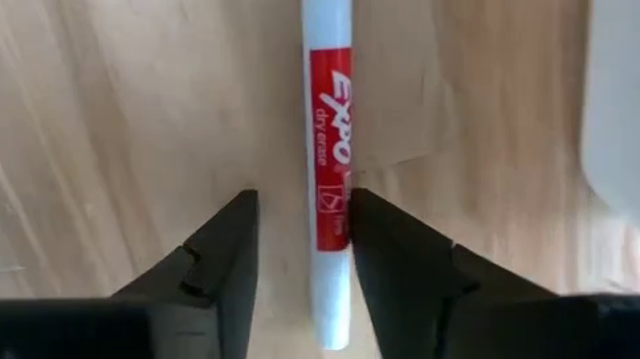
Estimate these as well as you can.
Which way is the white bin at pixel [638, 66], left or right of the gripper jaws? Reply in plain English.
Compared with the jaws, the white bin at pixel [638, 66] is off to the right.
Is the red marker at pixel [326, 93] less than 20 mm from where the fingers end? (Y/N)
N
